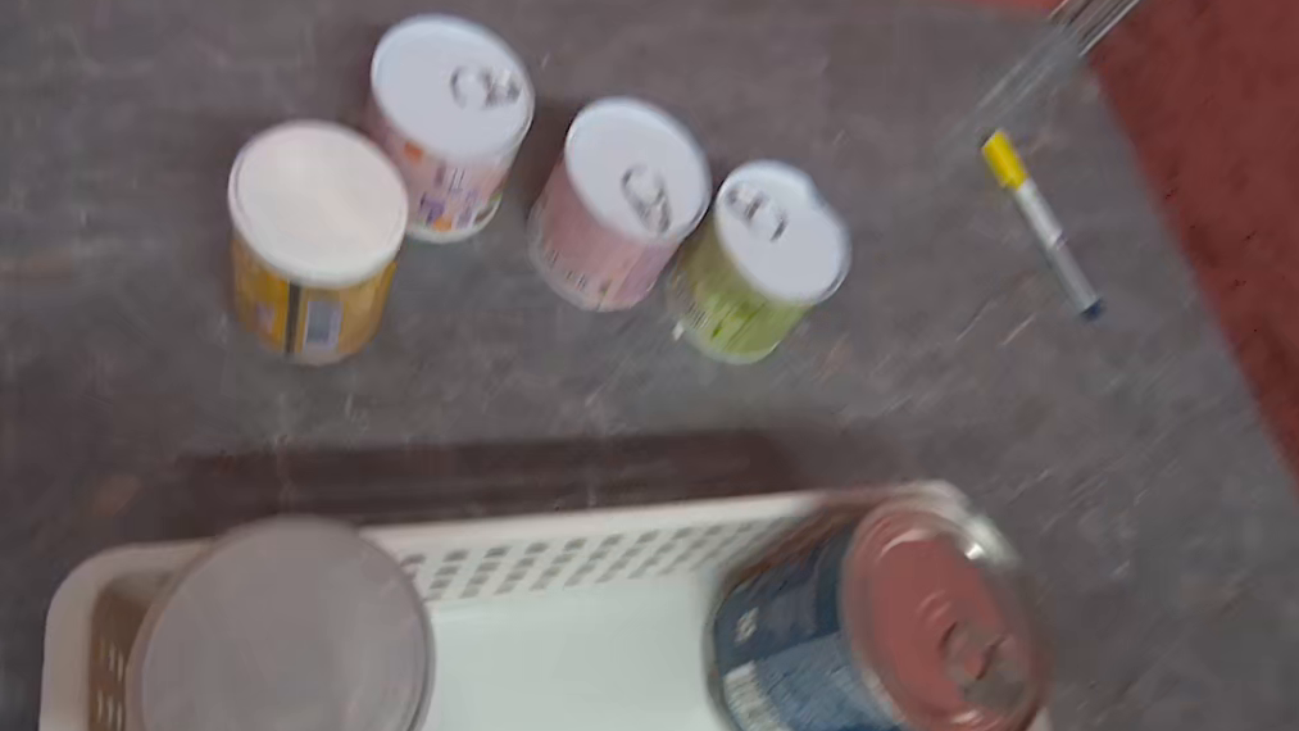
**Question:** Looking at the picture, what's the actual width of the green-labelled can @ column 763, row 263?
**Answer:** 6.9 cm

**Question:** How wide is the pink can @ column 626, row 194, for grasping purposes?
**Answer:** 6.7 cm

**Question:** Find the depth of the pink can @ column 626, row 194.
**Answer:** 41.0 cm

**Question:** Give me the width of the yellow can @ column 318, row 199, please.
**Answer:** 6.1 cm

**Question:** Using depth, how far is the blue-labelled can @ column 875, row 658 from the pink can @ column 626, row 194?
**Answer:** 22.2 cm

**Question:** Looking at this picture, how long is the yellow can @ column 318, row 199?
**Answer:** 9.5 cm

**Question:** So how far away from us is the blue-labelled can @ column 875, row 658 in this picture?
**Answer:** 29.1 cm

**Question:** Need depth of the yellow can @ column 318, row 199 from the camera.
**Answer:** 33.3 cm

